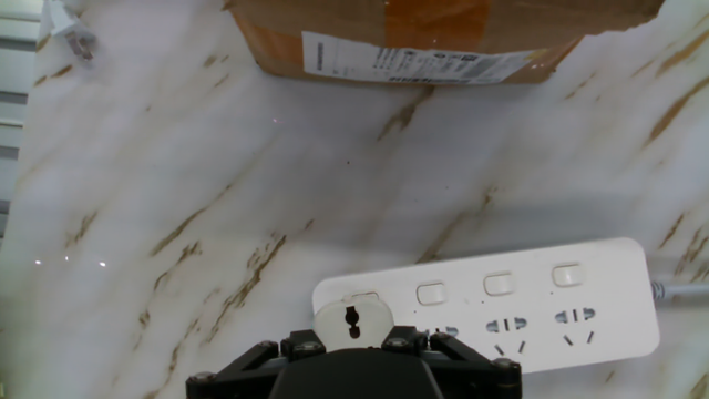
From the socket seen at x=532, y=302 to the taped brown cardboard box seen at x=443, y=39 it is 0.17 m.
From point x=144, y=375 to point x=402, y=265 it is 0.19 m.
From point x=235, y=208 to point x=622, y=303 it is 0.26 m.
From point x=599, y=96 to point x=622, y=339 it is 0.16 m.
